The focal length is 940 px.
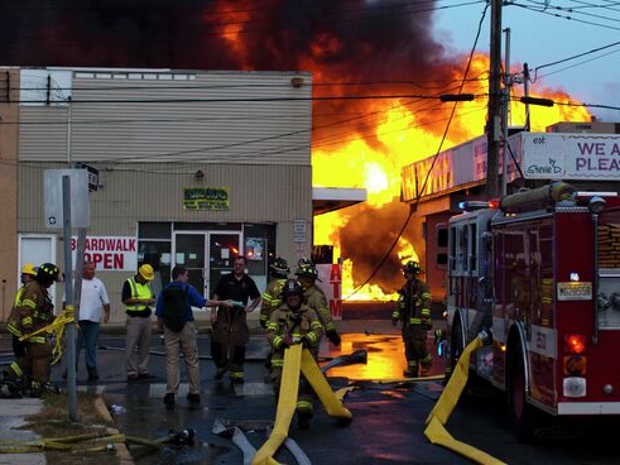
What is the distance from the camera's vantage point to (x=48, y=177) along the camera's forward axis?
853 centimetres

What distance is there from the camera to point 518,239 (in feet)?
28.5

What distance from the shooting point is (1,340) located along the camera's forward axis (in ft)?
64.2

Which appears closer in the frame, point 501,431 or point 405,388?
point 501,431

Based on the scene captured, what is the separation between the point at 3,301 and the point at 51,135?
4.42 meters

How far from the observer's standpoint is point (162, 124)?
24.3m

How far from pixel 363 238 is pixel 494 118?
60.3 ft

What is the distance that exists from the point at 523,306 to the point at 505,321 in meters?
0.70

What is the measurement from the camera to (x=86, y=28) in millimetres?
33598

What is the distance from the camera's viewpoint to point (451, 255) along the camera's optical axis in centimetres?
1248

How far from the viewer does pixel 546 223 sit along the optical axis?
25.5ft

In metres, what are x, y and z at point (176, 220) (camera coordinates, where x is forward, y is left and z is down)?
(24.14, 3.46, -0.31)

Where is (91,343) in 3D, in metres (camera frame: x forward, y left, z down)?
(12.67, 2.97, 1.50)

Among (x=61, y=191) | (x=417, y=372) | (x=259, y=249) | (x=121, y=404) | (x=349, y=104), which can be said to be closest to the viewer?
(x=61, y=191)

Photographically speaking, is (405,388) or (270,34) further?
(270,34)

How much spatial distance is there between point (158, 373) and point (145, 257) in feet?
34.9

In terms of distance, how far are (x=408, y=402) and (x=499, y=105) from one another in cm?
883

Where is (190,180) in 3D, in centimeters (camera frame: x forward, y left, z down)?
(2427, 312, -136)

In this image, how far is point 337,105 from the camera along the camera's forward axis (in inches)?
1277

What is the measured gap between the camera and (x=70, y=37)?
110 ft

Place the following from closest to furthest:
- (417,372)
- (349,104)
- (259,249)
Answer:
(417,372) → (259,249) → (349,104)

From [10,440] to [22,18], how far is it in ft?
94.8

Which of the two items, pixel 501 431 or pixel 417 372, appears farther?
pixel 417 372
